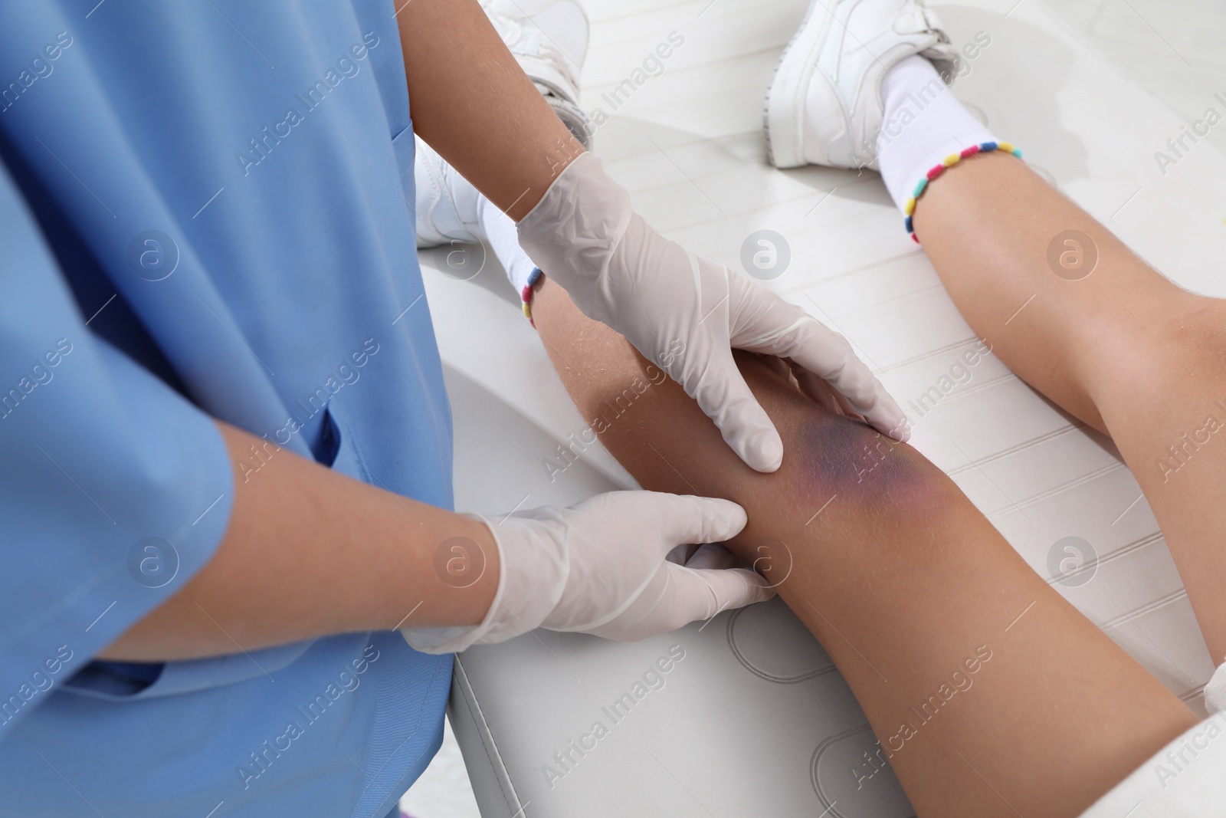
depth from camera for the surface at (657, 43)
Give it in millimetres. Answer in a sentence. -> I'd estimate 690 millimetres.
does the white latex glove at (688, 312) sit closer to the lens than the white sock at (919, 125) does
Yes or no? -> yes
How far away does the surface at (748, 251) sit from the point where this was shot in millimetres? Tell me briefly. -> Maybe 573 millimetres.
